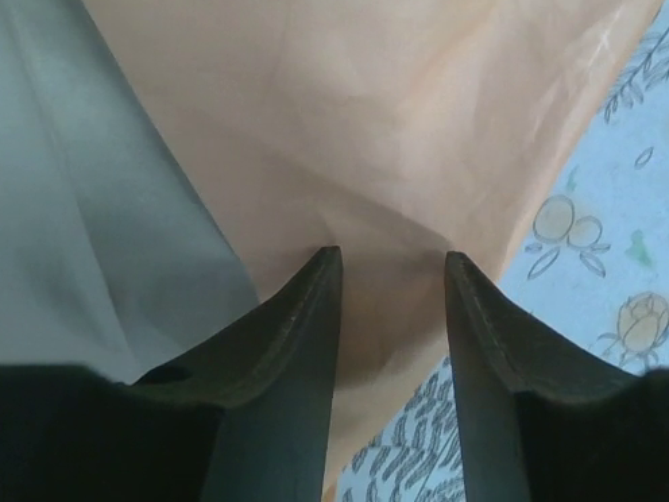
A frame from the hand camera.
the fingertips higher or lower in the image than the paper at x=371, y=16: Lower.
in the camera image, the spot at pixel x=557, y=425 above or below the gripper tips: Below.
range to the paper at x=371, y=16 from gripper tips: 6.1 centimeters.
